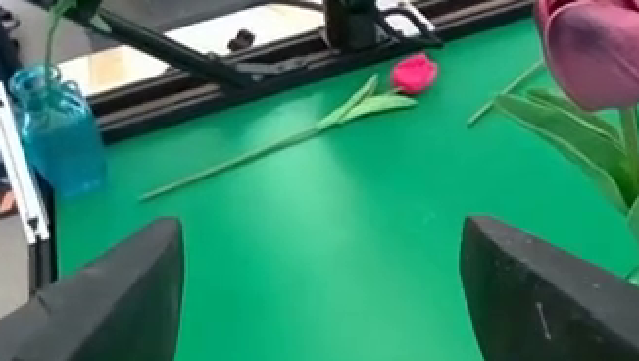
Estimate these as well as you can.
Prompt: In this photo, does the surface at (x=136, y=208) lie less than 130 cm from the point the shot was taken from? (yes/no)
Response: yes

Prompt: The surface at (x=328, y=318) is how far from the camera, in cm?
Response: 49.2 cm

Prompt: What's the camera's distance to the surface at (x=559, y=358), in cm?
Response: 8.3 cm

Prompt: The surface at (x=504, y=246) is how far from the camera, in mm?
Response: 95 mm

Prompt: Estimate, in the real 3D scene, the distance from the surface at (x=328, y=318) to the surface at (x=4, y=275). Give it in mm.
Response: 295 mm

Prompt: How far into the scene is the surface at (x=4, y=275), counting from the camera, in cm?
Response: 55.6 cm

